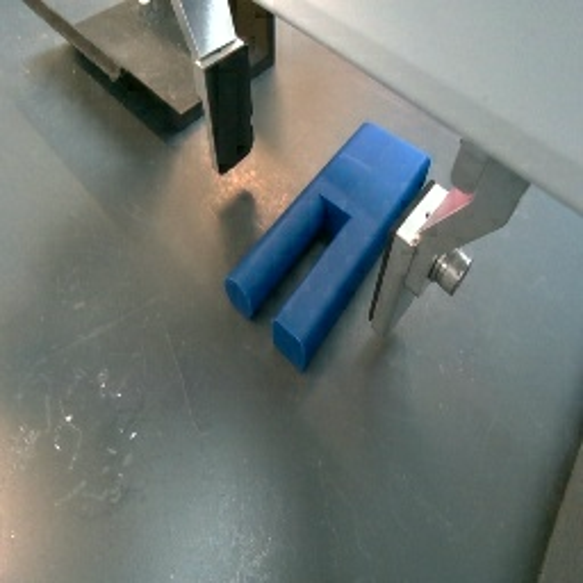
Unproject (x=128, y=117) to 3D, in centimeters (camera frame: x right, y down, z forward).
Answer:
(-9.1, -7.6, 20.5)

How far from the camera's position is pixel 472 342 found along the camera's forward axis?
0.453ft

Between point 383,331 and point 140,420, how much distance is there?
9.1cm

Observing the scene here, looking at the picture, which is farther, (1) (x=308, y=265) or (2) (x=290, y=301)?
(1) (x=308, y=265)

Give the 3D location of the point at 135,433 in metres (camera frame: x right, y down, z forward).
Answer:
(-0.051, 0.036, 0.121)

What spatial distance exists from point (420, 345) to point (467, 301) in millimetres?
28

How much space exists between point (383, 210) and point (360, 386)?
0.186ft

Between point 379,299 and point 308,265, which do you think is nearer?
point 379,299

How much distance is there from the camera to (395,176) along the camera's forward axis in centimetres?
15.9

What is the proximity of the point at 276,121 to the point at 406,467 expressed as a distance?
152 mm

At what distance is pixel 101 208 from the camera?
0.170 m

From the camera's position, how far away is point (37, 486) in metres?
0.113

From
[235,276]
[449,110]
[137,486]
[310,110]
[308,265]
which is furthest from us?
[310,110]

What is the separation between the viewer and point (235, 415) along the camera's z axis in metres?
0.124

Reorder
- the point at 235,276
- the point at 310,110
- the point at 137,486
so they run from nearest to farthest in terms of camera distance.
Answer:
the point at 137,486 → the point at 235,276 → the point at 310,110

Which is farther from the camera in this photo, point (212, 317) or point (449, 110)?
point (212, 317)

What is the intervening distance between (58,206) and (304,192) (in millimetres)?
119

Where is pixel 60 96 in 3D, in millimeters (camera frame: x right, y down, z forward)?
(-137, -89, 214)

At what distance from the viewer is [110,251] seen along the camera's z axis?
158 mm

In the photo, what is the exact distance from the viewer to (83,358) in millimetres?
133

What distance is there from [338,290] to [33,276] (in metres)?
0.129

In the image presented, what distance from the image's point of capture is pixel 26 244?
0.523 feet

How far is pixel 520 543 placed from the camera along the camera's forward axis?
0.106m
